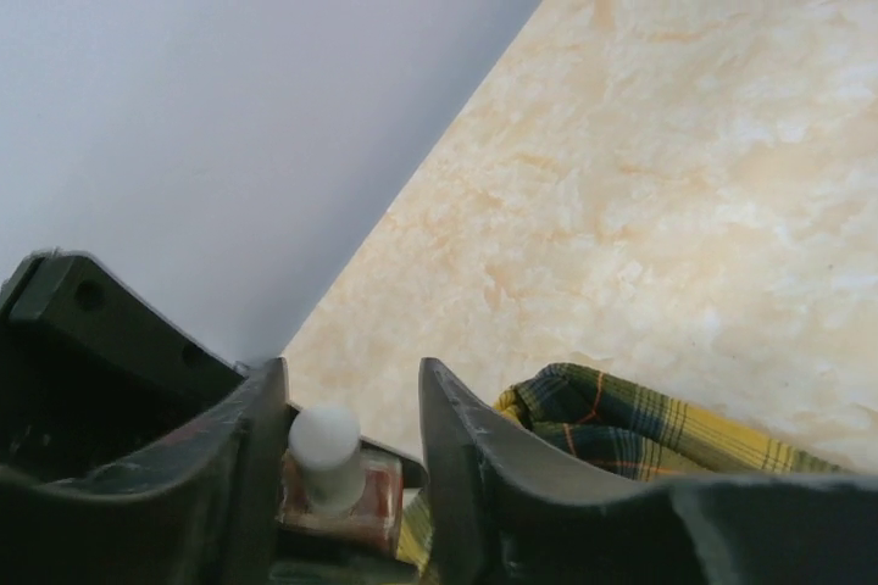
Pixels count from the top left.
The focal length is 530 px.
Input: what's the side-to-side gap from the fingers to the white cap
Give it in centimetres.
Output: Something like 0.6 cm left.
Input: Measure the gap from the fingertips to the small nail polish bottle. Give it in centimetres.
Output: It's 3.5 cm.
